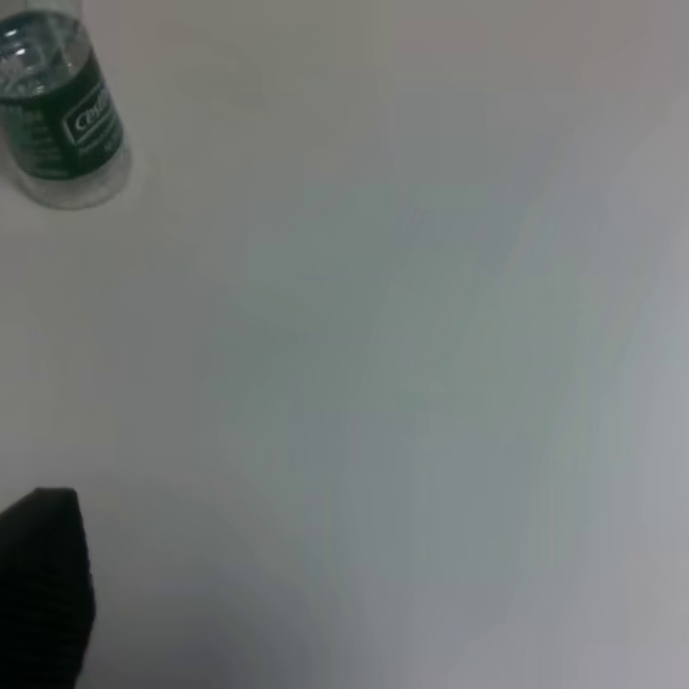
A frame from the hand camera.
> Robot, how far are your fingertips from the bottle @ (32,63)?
349 millimeters from the fingertips.
